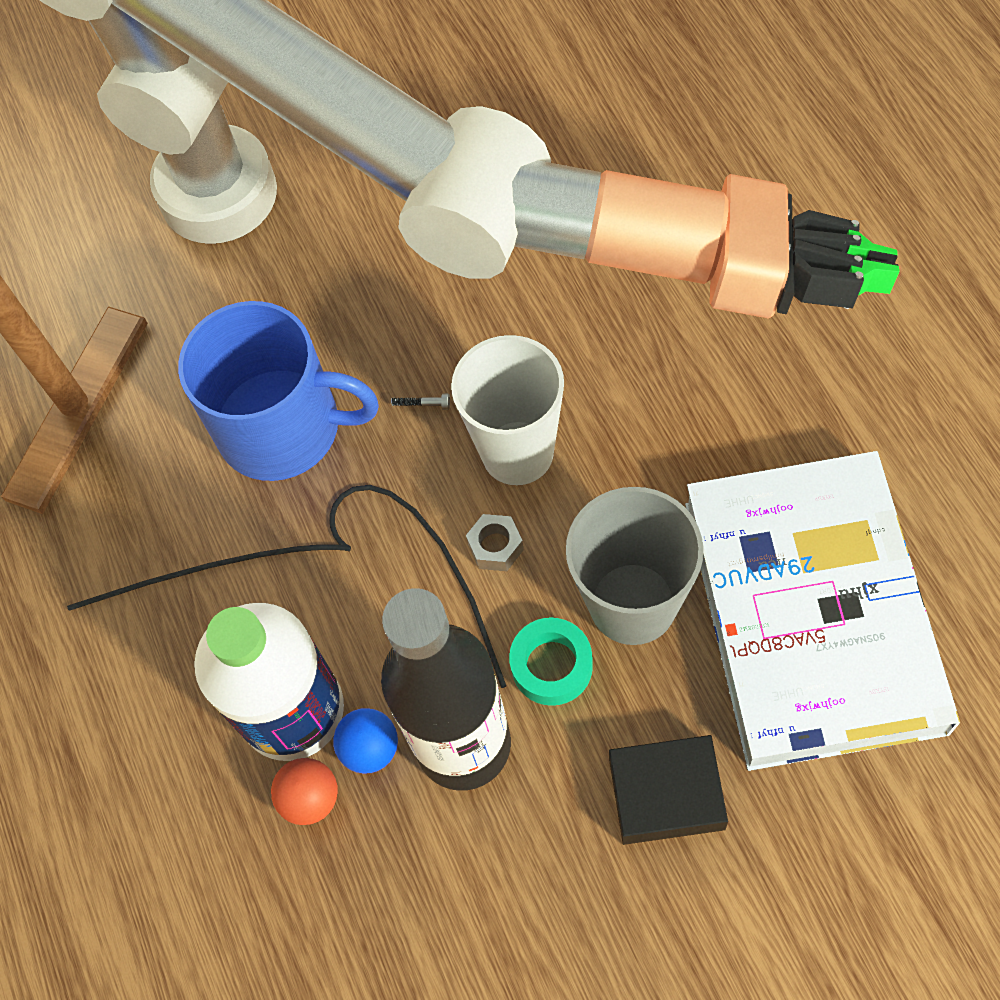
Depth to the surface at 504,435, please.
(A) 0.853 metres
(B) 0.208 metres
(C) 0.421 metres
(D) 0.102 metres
(A)
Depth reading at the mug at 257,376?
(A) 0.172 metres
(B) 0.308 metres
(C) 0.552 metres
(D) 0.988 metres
(D)
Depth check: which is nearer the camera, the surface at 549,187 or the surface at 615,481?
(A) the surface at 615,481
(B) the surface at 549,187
(B)
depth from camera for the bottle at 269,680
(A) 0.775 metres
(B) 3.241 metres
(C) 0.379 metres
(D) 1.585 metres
(A)
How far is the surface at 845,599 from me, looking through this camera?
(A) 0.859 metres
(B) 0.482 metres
(A)
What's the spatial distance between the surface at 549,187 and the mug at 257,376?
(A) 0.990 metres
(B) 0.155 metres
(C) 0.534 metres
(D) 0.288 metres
(D)
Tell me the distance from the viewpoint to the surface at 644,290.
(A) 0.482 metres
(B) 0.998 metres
(B)
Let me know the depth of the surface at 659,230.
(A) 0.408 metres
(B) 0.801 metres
(B)
